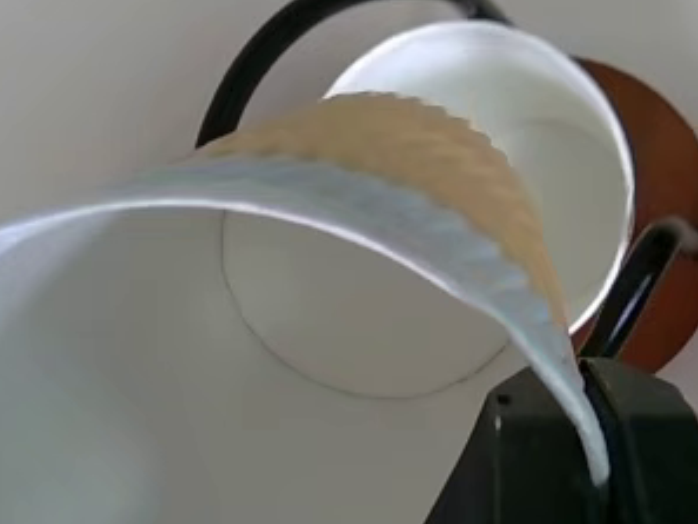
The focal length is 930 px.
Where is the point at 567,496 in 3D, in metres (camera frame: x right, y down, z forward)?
(0.016, 0.017, 0.066)

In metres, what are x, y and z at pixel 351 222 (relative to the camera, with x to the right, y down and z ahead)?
(0.000, -0.003, 0.072)

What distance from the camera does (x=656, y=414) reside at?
7.1 cm

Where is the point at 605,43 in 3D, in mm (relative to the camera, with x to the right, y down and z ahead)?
(76, -65, 271)

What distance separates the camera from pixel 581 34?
0.896 feet

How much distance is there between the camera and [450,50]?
0.21m

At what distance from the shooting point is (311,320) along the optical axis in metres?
0.17

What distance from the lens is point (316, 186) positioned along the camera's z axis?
0.08 metres

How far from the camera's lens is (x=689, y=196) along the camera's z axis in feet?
0.84

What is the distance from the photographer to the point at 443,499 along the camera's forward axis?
0.224 feet

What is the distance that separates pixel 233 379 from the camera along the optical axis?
156mm

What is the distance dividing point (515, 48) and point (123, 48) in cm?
17.1

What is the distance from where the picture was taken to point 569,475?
6.7 cm
